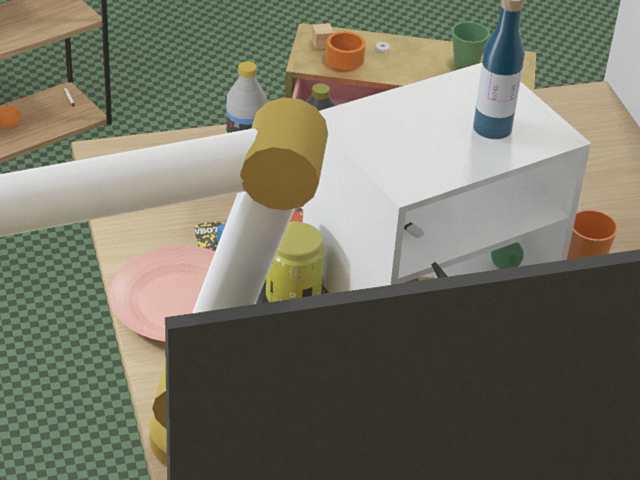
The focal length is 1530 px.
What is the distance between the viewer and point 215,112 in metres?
4.21

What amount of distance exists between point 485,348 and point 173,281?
728 millimetres

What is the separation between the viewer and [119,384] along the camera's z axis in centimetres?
340.0

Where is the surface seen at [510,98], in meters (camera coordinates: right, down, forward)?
(0.280, -0.208, 2.245)

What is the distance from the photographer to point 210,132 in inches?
108.50

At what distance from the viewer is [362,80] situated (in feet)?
11.69

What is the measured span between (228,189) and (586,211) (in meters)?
0.84

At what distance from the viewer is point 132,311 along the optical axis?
7.774ft

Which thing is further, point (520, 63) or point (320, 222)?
point (320, 222)

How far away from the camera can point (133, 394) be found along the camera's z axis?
225.3 cm

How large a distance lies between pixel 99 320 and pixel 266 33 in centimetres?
130.7

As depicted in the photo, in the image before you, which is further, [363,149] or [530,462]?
[363,149]

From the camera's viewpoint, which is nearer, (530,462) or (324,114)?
(530,462)

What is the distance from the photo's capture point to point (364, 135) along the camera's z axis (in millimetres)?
2278

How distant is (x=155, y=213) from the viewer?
257.3cm

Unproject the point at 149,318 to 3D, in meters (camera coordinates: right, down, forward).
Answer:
(-0.264, 0.122, 2.368)

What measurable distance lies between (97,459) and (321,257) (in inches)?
42.93
